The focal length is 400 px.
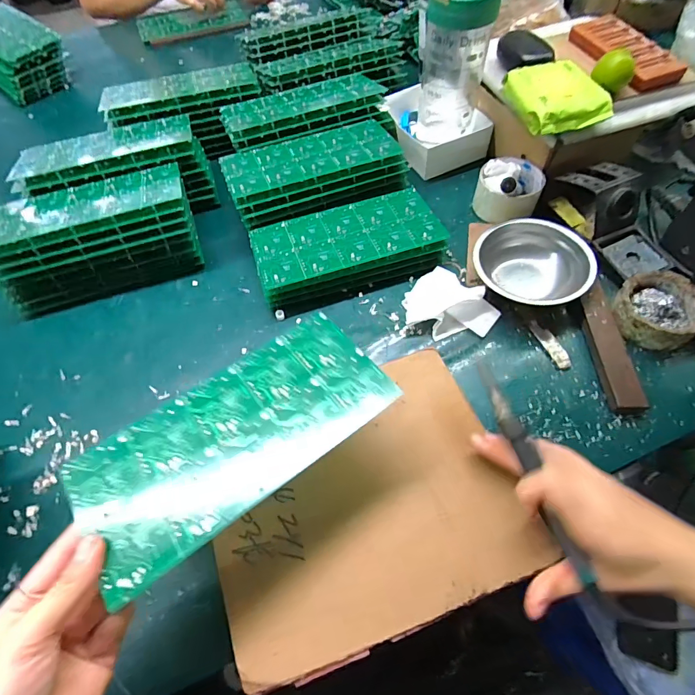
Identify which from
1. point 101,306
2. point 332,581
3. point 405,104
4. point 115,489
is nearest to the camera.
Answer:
point 115,489

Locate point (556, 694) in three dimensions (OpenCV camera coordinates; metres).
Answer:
(0.231, 0.384, 0.440)

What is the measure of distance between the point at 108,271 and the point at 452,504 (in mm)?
469

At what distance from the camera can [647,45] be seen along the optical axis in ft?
1.772

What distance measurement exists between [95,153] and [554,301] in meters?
0.607

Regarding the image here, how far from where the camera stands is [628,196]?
18.86 inches

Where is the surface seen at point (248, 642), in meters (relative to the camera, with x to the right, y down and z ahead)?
(-0.074, 0.219, 0.296)

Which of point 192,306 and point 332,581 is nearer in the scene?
point 332,581

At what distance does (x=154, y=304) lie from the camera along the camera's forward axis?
0.491 m

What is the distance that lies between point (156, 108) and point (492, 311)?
56.5 cm

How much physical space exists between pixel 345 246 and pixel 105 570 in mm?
380

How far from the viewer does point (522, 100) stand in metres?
0.488

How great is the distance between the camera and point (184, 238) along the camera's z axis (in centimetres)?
48.9

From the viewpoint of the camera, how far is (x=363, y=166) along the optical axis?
0.517 metres

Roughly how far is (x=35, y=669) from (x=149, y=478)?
0.344ft

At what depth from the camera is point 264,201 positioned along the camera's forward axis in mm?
499

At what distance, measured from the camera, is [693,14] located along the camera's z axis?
0.545 m

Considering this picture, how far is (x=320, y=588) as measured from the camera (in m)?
0.310

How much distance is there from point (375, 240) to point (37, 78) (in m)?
0.786

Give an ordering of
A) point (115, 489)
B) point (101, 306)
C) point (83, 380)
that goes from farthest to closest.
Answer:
point (101, 306) > point (83, 380) > point (115, 489)

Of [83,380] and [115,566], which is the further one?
[83,380]

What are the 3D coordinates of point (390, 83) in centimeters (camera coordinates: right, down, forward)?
(7.5, -46.0, 69.4)

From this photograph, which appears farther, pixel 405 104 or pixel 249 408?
pixel 405 104
